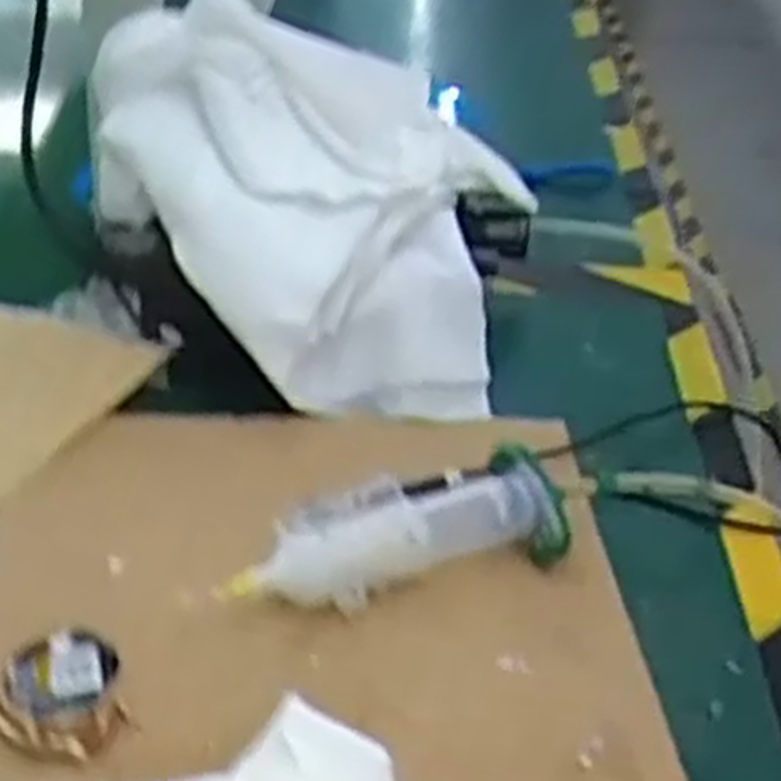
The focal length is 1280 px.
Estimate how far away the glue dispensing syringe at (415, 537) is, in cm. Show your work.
Edge pixels: (219, 591), (566, 512)
Physical size: about 14.0 cm
Size in pixels = sqrt((566 - 219)^2 + (591 - 512)^2) = 356 px
Distance from the camera = focal length * physical size / size in pixels = 1280 * 14.0 / 356 = 50.3 cm
